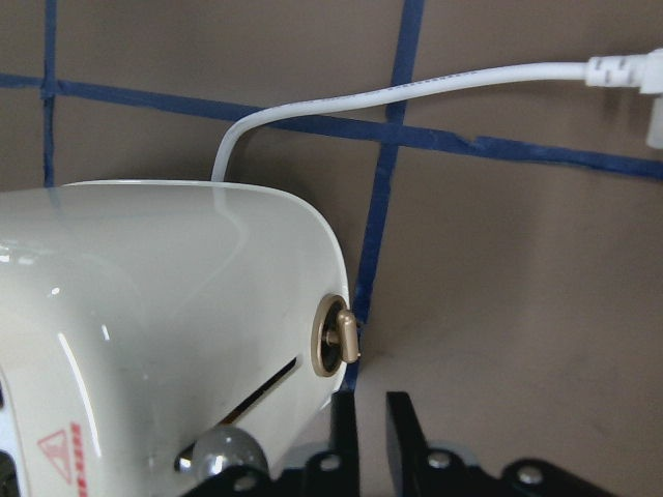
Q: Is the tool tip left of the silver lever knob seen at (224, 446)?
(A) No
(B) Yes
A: (A) No
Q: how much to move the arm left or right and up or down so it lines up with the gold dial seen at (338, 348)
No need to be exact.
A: Left 1cm, up 0cm
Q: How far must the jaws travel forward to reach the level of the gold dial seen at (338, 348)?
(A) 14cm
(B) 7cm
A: (B) 7cm
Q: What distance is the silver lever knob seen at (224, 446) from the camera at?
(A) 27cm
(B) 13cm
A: (B) 13cm
